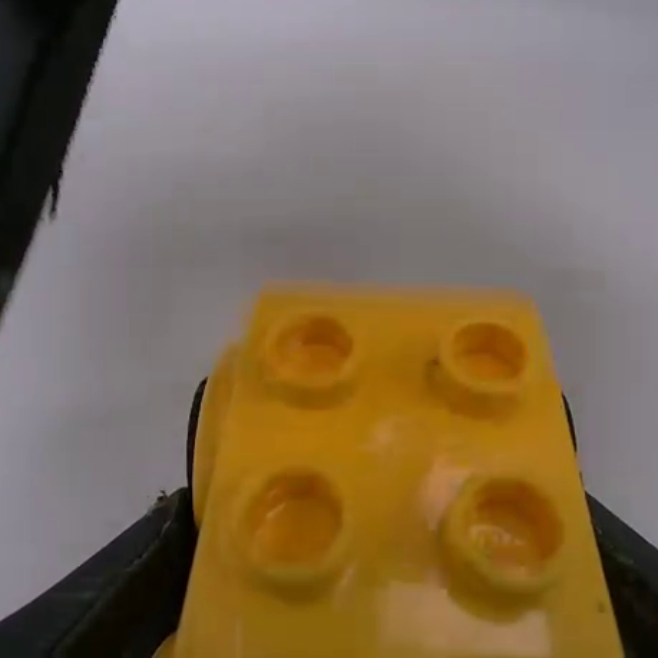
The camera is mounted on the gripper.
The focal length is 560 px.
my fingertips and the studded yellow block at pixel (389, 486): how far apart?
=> roughly 1.2 in
